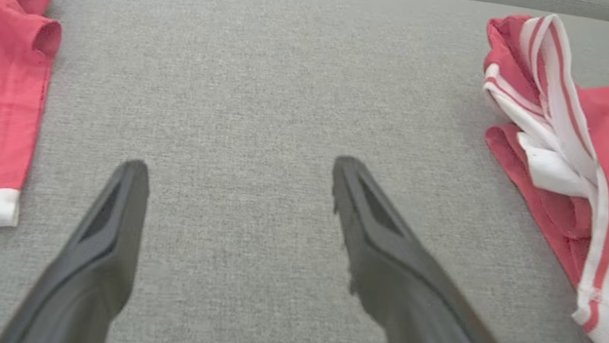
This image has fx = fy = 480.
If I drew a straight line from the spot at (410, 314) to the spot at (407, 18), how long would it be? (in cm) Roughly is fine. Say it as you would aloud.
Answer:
Thirty-eight centimetres
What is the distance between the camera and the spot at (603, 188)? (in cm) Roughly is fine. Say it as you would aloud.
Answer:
Twenty-two centimetres
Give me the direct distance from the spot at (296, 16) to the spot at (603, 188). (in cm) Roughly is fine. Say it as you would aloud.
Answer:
Twenty-four centimetres
